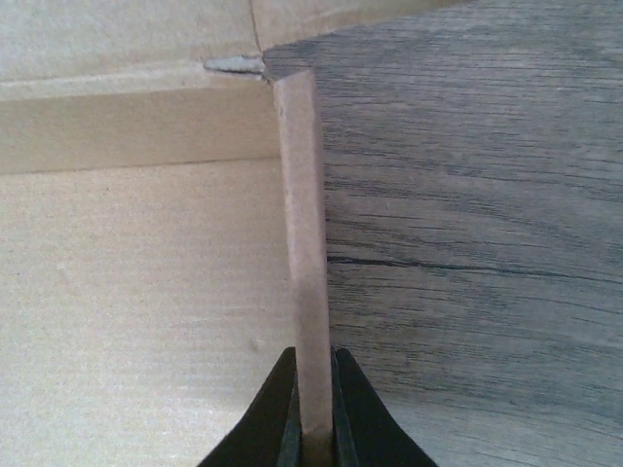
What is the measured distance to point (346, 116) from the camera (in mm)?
133

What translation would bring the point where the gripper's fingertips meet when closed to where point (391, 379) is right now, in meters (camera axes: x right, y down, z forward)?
(0.025, 0.014, 0.029)

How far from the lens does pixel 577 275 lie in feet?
0.389

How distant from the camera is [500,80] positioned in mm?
126

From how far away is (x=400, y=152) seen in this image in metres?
0.129

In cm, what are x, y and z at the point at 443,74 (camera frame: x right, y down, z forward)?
(4.6, -5.5, 12.9)

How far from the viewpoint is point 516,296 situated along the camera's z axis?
121 mm

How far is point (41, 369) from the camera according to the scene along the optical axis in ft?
0.435

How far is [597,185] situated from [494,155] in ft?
0.107

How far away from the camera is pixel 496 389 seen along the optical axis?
0.119 meters

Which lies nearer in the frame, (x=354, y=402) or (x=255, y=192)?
(x=354, y=402)

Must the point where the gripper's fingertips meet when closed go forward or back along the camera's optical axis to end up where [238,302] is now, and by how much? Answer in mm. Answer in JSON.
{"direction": "forward", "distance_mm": 32}

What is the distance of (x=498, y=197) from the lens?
0.124 meters

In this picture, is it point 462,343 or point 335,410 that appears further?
point 462,343

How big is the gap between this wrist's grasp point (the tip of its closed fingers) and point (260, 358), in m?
0.035

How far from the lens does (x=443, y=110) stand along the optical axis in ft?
0.421

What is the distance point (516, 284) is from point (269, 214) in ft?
0.273

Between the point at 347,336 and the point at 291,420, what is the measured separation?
0.221 feet

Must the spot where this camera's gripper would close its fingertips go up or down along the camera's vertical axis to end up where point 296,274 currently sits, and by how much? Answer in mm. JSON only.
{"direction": "up", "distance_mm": 28}

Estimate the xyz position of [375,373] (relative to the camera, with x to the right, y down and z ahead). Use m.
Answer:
(0.022, 0.046, 0.125)

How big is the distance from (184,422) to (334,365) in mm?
76

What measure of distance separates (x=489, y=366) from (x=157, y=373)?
0.357 feet

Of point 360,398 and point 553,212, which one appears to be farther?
point 553,212

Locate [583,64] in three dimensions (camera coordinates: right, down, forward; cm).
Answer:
(9.0, -5.5, 12.3)

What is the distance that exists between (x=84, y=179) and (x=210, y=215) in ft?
0.158
